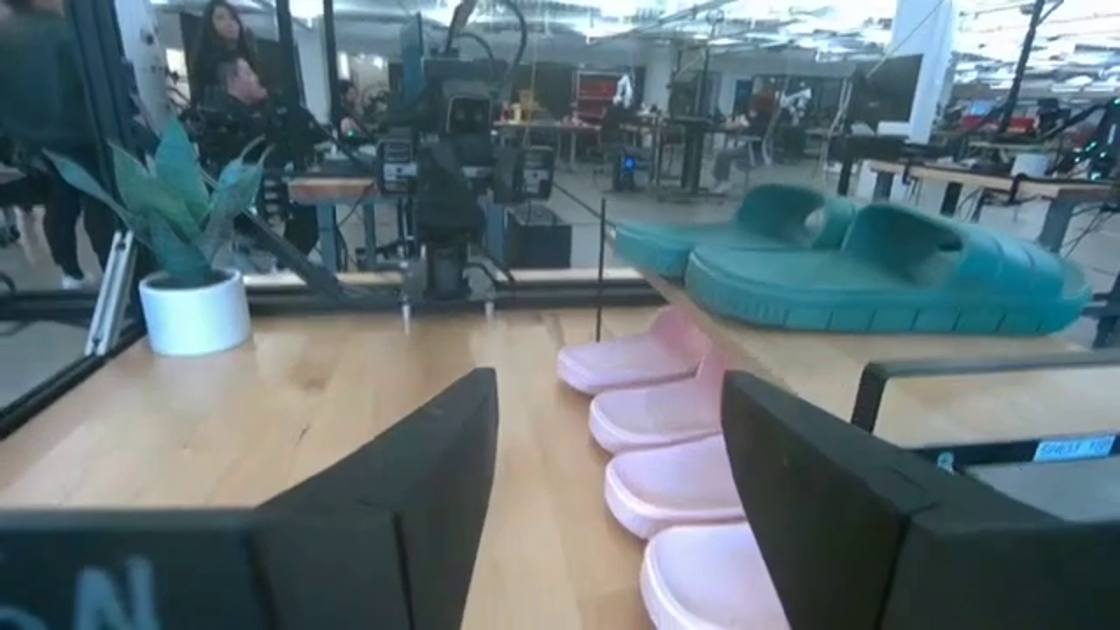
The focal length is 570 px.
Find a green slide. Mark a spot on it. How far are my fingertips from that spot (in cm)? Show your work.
Where the fingertips would meet: at (615, 413), depth ≈ 10.9 cm
Green slide: at (923, 273), depth ≈ 34.0 cm
Forward = object depth - fingertip depth = 34.0 - 10.9 = 23.1 cm
Right of the fingertips ≈ 20.9 cm
Down from the fingertips ≈ -4.4 cm
Total distance = √(forward² + right² + down²) = √(23.1² + 20.9² + (-4.4)²) = 31.5 cm
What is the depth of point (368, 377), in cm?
57.8
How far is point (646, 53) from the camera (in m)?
3.38
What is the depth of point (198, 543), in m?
0.04
